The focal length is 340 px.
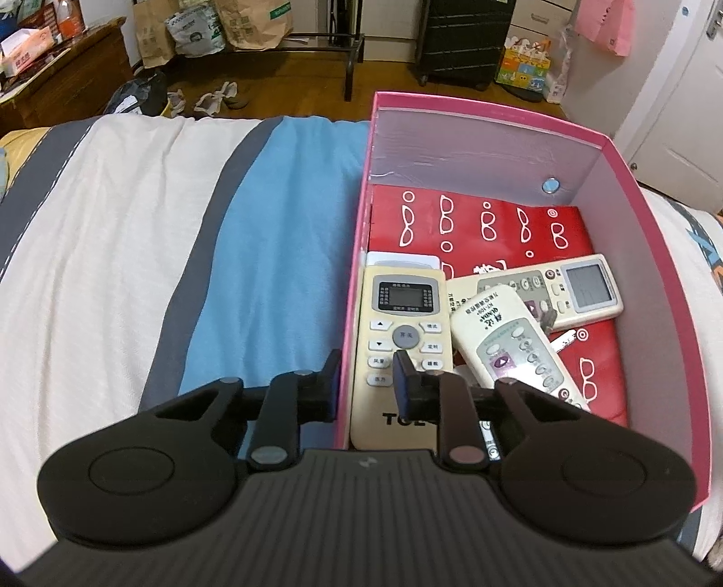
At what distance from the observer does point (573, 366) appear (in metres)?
0.207

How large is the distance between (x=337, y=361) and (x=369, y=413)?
6.1cm

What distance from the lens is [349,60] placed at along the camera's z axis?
1057mm

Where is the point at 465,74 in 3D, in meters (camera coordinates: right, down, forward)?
(0.429, -0.882, 1.224)

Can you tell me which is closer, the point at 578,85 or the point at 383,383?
the point at 383,383

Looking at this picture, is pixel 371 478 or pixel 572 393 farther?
pixel 572 393

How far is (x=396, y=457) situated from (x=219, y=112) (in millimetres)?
1283

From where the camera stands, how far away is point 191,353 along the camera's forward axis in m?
0.221

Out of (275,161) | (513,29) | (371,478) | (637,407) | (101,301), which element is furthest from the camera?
(513,29)

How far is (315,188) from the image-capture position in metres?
0.307

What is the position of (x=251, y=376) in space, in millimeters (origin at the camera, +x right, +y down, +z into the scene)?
(-78, 67, 217)

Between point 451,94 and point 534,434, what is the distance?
1479 mm

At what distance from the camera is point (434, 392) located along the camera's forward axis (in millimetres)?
96

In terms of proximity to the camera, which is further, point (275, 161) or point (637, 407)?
point (275, 161)

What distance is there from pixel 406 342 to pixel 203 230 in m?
0.204

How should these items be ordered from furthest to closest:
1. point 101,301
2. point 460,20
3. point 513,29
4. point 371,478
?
point 513,29 > point 460,20 > point 101,301 > point 371,478

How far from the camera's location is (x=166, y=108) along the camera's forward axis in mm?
708

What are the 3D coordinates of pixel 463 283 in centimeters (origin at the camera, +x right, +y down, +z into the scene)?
(7.1, 0.3, 23.9)

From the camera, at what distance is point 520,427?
2.66 inches

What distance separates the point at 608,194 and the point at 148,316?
0.393 meters

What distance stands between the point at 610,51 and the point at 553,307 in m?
1.350

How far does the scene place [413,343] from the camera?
0.194 m

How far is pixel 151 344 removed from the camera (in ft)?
0.723
